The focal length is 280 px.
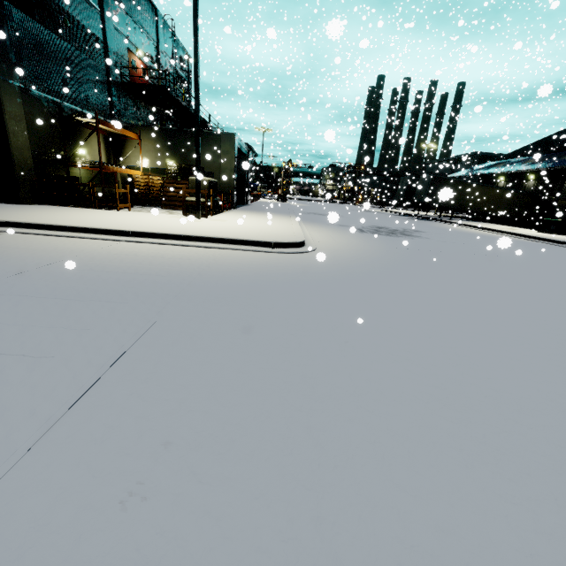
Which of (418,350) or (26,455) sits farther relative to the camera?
(418,350)

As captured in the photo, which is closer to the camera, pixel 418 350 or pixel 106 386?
pixel 106 386

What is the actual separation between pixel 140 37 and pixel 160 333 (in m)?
28.3

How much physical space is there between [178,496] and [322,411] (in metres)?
1.19

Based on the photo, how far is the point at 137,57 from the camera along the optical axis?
21.2m

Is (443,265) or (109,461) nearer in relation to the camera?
(109,461)

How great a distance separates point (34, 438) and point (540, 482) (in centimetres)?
343

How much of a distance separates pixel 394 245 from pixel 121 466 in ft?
38.0

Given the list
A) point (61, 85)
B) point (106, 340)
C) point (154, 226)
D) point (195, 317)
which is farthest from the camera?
point (61, 85)

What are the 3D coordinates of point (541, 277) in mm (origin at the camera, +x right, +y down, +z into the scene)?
(7298, -162, 7984)

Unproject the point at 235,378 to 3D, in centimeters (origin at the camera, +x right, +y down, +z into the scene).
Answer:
(-45, 90, 267)

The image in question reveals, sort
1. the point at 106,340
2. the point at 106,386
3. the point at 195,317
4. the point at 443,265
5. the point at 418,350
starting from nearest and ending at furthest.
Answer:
the point at 106,386 < the point at 106,340 < the point at 418,350 < the point at 195,317 < the point at 443,265

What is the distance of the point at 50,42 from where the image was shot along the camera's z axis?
44.8ft

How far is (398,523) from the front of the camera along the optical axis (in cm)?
158

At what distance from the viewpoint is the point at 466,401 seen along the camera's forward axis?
2627 millimetres

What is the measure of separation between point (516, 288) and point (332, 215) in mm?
5433

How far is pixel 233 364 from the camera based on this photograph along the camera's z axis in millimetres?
2877

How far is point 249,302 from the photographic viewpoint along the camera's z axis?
14.9 ft

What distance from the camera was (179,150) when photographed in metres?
19.4

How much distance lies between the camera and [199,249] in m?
7.94

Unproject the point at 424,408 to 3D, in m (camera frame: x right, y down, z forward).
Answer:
(1.25, 1.10, 2.50)

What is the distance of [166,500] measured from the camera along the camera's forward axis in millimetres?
1601

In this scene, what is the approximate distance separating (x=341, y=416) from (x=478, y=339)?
108 inches
